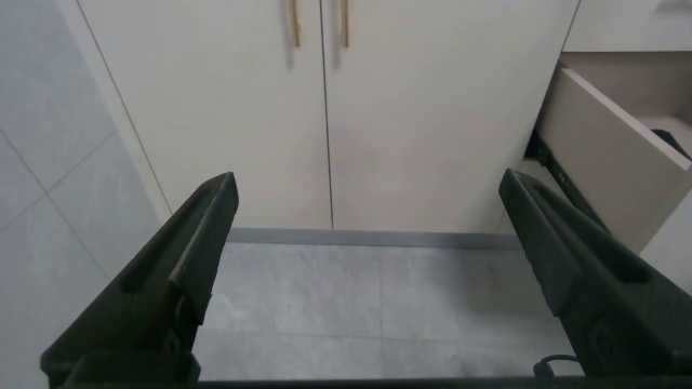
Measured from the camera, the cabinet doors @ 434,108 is 65.3 cm away.
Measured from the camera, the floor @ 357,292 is 86.7 cm away.
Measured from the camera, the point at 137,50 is 59.3 cm away.
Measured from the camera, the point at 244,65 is 60.9 cm away.
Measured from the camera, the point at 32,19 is 50.8 cm away.
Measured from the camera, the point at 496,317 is 81.8 cm away.
